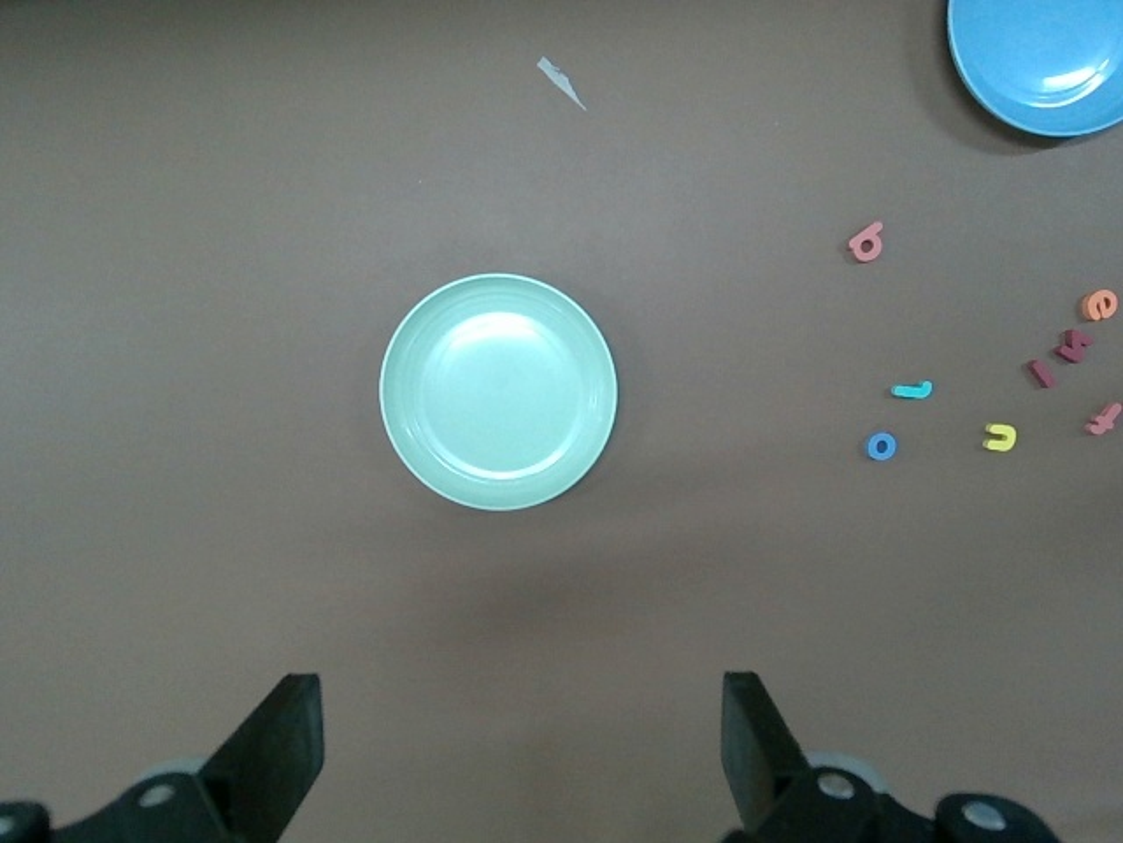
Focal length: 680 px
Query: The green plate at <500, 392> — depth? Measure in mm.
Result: Roughly 587 mm.
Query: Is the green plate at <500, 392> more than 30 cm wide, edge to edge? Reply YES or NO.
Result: NO.
